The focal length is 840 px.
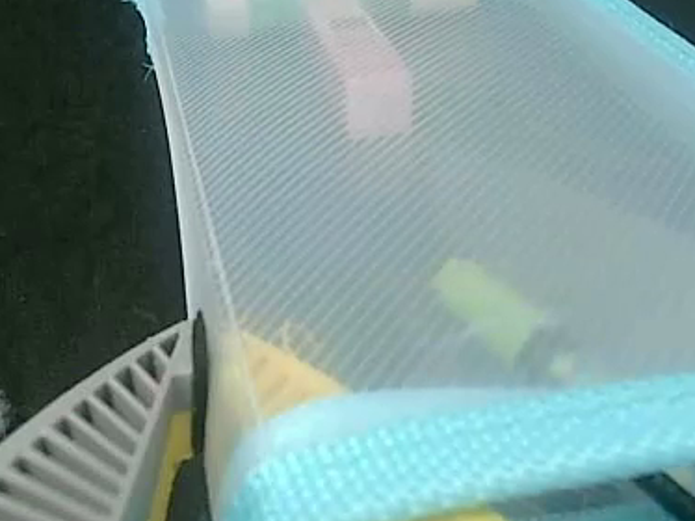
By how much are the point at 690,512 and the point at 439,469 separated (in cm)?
4.0

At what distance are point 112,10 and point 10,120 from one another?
49 millimetres

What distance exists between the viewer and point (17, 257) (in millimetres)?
252

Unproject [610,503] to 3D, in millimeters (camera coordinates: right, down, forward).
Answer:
(34, 31, 115)

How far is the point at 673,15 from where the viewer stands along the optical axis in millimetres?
284

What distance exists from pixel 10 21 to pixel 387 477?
231 mm

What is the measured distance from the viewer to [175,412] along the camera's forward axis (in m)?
0.120

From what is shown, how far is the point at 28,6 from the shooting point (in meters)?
0.267

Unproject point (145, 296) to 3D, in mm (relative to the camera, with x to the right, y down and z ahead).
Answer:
(-61, 11, 253)

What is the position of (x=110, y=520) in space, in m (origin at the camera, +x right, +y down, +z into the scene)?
(-0.026, 0.029, 0.094)

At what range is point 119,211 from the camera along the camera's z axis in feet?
0.844

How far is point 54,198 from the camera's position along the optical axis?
25.6cm

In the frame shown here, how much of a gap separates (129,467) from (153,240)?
16.2 centimetres

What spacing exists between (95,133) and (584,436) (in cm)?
20.3

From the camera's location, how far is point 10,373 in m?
0.246

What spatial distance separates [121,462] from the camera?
0.333 feet

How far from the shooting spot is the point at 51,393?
24.5cm

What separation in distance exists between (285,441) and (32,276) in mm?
180
